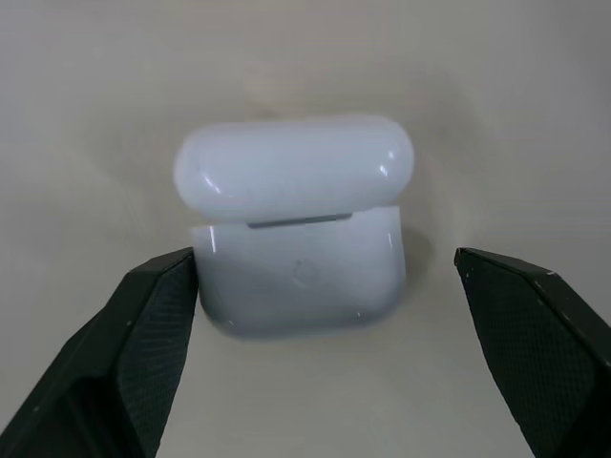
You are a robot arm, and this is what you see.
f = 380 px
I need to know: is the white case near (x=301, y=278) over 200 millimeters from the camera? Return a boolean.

false

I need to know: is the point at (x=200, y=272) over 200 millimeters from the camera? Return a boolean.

false

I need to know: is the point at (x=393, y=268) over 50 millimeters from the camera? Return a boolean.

true

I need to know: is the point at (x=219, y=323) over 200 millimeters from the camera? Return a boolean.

false

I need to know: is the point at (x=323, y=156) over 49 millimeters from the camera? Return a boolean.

true

